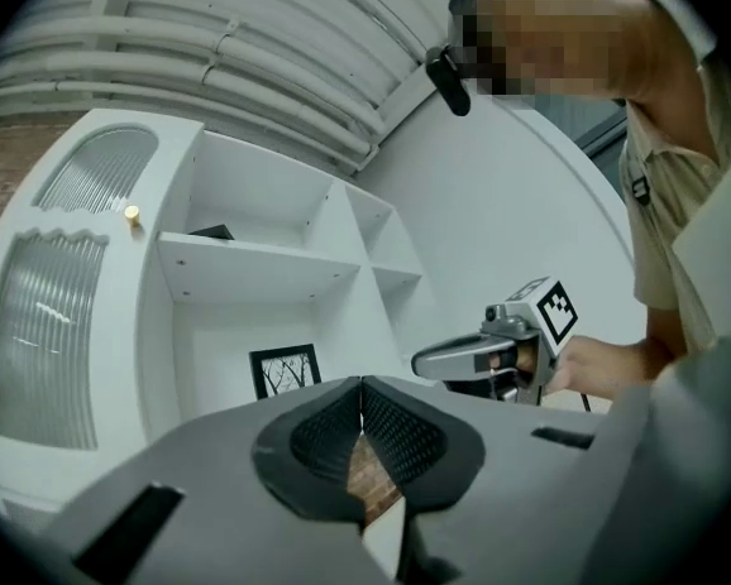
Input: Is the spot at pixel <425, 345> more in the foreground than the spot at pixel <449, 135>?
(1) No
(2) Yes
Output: 2
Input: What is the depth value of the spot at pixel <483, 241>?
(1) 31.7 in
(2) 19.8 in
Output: 1
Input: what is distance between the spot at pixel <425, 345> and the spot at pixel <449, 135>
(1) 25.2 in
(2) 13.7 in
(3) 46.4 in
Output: 3
